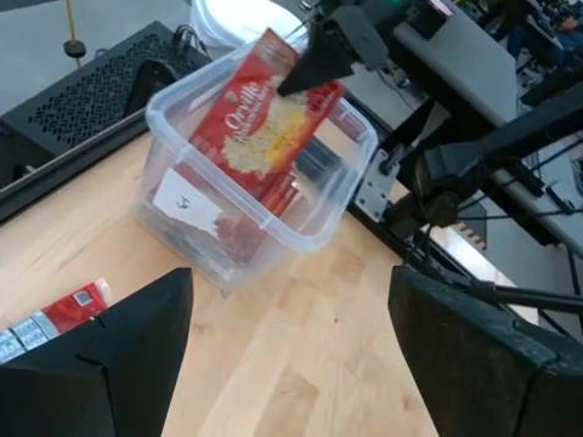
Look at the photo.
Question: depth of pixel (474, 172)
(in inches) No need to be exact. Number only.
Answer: 22

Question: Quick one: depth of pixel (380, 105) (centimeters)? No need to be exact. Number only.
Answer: 298

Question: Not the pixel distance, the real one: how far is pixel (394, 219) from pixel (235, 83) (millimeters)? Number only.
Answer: 343

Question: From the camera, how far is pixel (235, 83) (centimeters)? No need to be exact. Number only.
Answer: 39

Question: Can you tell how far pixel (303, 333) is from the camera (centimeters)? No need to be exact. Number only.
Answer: 45

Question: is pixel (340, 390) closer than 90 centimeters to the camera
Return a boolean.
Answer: true

